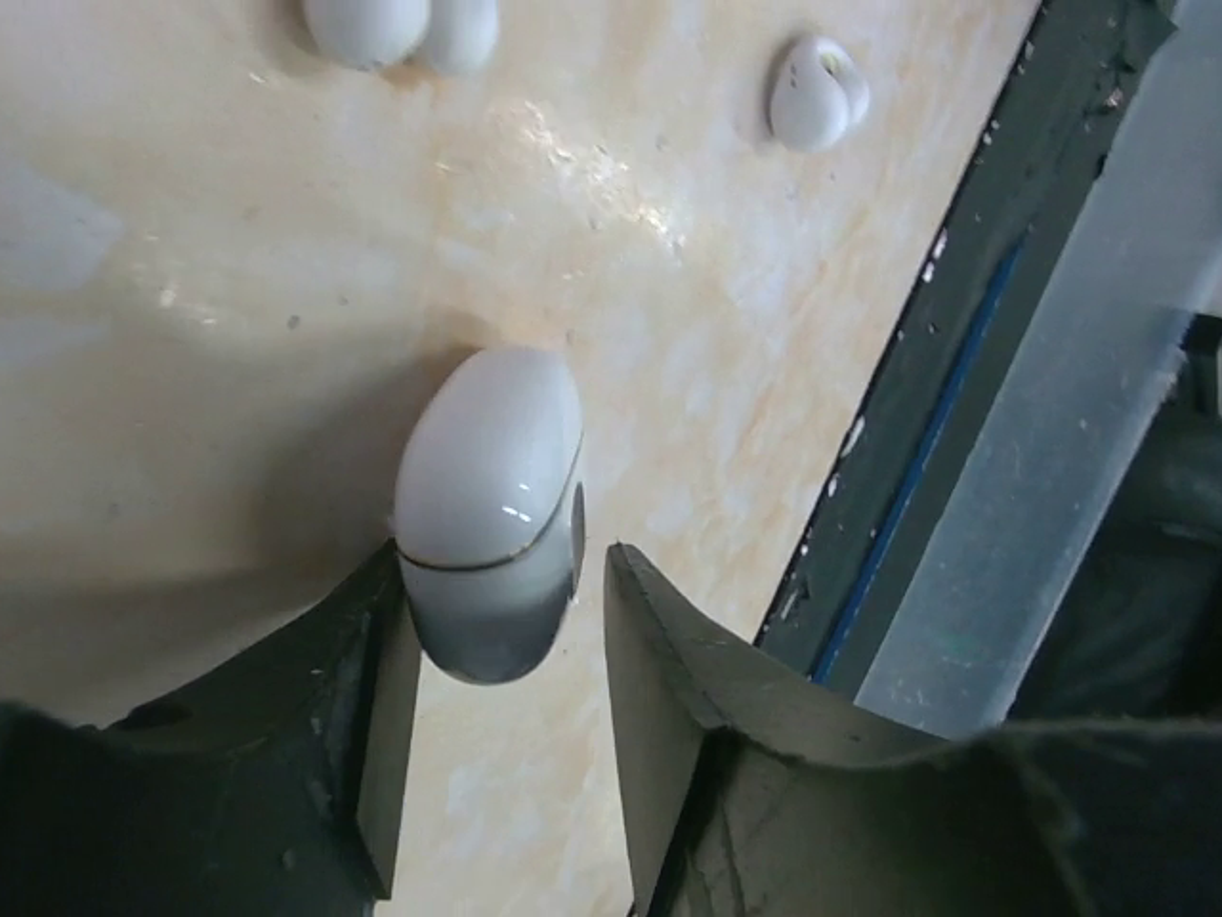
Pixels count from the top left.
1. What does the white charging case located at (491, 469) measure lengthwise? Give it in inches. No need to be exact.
2 inches
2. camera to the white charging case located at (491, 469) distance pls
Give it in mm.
115 millimeters
